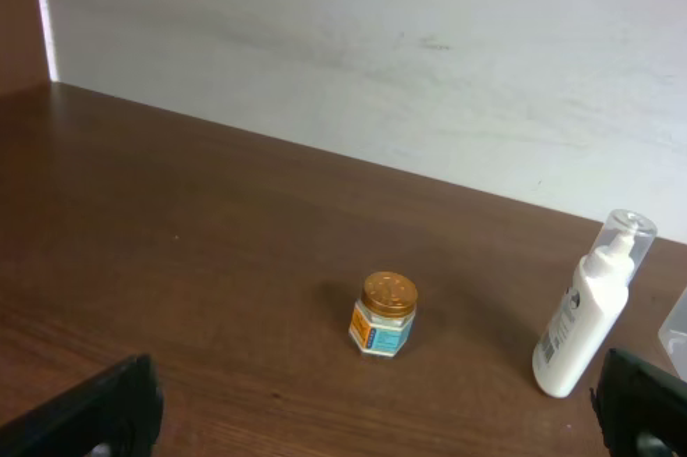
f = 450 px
Actual length of the small gold-lidded jar, please. I need it in meters. Number only.
Answer:
0.060
Along the viewing direction, how far away is the small gold-lidded jar (meters)? Number only.
Answer:
0.303
Looking at the picture, what's the actual width of the small gold-lidded jar (meters)? Number only.
Answer:
0.039
